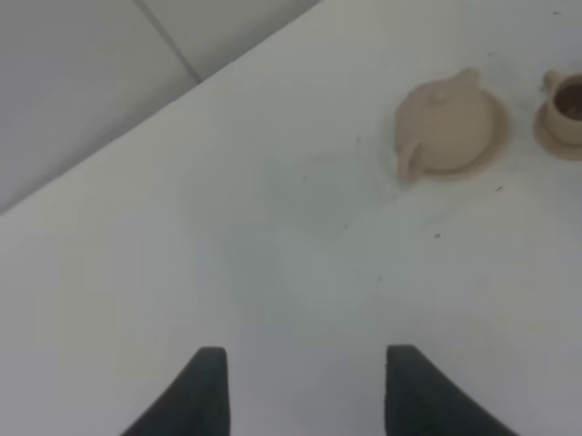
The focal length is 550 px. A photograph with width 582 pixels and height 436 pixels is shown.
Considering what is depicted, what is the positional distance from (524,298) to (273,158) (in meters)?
0.299

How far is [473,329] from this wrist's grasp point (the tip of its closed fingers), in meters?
0.391

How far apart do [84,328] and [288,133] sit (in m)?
0.322

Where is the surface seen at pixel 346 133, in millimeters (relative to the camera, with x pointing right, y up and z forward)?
(56, 98, 599)

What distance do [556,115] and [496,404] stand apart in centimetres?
25.3

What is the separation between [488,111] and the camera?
1.639 ft

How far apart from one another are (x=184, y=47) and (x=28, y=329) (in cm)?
39.7

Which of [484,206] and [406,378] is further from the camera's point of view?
[484,206]

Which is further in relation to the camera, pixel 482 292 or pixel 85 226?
pixel 85 226

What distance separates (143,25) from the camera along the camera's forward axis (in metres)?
0.662

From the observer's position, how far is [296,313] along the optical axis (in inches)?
21.43

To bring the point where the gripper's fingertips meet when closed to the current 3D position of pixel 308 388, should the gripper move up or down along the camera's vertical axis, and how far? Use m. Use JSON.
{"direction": "down", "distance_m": 0.123}

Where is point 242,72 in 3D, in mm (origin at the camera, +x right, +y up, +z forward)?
(-66, 188, 689)

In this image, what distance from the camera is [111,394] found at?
0.588 m

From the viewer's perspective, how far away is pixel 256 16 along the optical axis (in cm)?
73.2

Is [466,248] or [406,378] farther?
[466,248]

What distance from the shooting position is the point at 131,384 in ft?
1.913

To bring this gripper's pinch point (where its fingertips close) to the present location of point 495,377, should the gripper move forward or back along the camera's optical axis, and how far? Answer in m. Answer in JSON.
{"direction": "forward", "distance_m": 0.336}

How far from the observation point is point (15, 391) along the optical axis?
2.080ft

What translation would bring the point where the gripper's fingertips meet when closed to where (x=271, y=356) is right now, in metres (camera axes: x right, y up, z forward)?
(-0.027, -0.100, 0.414)

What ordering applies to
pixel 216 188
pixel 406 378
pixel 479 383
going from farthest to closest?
1. pixel 216 188
2. pixel 479 383
3. pixel 406 378

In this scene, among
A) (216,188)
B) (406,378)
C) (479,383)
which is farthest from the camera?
(216,188)

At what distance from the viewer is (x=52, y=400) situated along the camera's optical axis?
2.010 ft

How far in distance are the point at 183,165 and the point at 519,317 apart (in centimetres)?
40.9

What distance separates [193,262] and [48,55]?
0.945 feet

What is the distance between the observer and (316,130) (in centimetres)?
61.5

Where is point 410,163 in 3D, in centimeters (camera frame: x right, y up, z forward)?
(11.1, 5.8, 53.2)
